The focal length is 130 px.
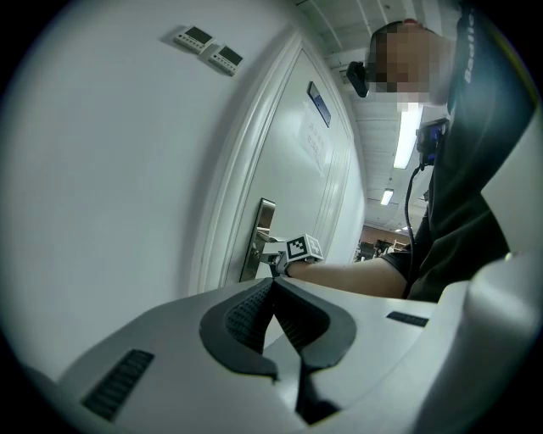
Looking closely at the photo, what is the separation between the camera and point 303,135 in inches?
20.59

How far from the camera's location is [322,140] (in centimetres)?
66.8

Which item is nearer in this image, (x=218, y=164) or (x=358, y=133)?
(x=218, y=164)

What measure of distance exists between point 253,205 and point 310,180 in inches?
14.97

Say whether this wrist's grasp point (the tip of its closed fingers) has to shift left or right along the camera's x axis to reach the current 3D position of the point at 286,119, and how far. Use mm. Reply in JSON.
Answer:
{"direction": "right", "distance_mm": 48}

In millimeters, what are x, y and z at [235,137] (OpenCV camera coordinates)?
(-91, -195, 284)

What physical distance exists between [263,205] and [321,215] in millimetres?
572

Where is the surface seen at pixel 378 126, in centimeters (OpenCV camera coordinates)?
(139.4, -116.3, 117.3)

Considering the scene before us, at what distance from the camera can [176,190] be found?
0.236 m

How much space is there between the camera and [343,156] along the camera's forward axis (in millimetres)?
991

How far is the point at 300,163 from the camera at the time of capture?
55.1 centimetres

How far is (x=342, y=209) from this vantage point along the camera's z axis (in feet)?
4.156

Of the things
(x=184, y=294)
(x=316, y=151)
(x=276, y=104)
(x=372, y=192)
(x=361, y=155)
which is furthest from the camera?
(x=372, y=192)

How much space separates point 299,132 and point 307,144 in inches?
3.38

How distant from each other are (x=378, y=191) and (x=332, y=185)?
320.0cm

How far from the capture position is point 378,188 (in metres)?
2.757

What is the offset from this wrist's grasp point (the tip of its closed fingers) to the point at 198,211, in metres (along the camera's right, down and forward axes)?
(-0.184, -0.063, 0.171)

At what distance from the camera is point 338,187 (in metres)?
1.031

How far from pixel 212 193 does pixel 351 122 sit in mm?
1715

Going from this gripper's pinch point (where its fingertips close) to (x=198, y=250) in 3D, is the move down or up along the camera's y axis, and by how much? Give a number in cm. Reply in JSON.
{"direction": "down", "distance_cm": 3.5}

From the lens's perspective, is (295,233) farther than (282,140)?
Yes

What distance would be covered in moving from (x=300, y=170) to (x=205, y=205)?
442mm

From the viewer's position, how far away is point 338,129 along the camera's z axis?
0.834 meters

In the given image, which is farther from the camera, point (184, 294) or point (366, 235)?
point (366, 235)

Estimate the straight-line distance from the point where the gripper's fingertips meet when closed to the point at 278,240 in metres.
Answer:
0.336

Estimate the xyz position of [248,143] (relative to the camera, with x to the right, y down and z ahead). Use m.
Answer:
(-0.066, -0.200, 0.324)

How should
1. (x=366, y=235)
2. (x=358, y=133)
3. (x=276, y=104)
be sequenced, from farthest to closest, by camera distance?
(x=366, y=235) > (x=358, y=133) > (x=276, y=104)
